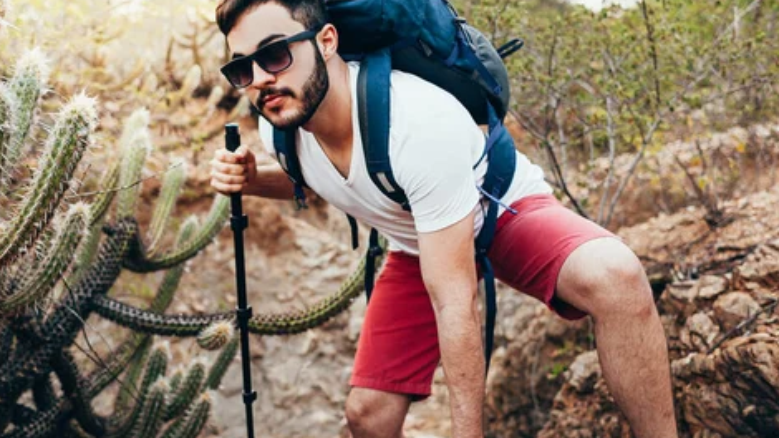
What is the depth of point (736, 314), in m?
3.893
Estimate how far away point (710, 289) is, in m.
4.184
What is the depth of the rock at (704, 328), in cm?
401.2
